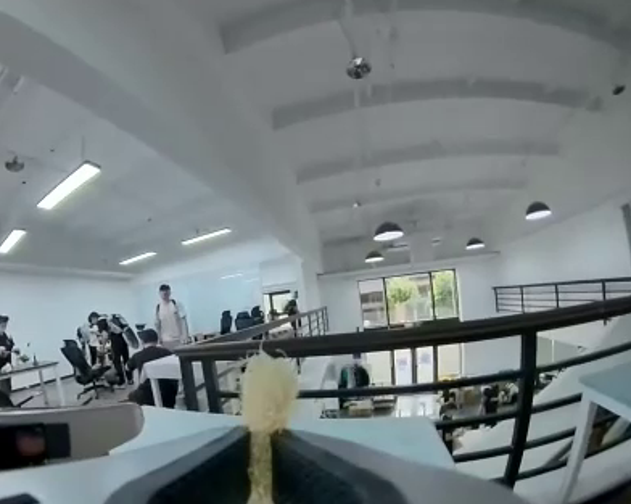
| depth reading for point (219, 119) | 180 centimeters |
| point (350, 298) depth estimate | 622 centimeters |
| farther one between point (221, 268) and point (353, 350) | Point (221, 268) |
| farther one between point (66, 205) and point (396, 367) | Point (396, 367) |
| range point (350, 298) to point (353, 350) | 546 centimeters |
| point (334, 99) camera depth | 323 centimeters |
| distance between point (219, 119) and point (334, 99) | 201 centimeters |
